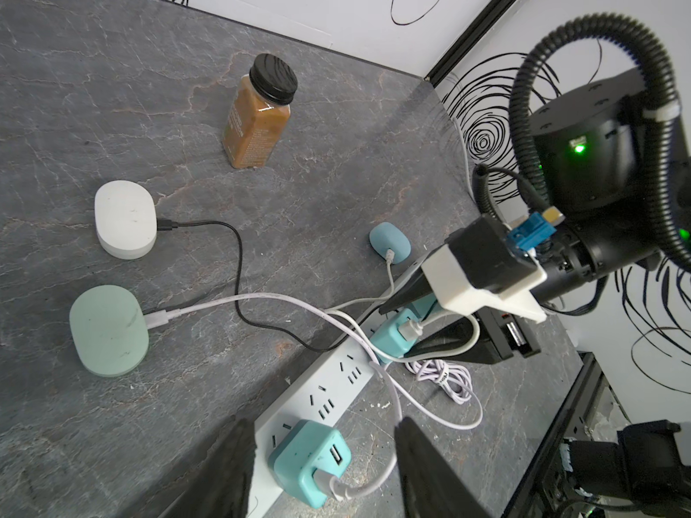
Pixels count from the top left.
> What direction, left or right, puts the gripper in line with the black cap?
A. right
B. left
B
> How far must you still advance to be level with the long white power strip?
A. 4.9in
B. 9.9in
A
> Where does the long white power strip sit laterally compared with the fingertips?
right by 0.3in
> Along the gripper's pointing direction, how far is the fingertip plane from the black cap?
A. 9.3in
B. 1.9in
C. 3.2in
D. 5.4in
A
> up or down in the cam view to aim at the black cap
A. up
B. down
A
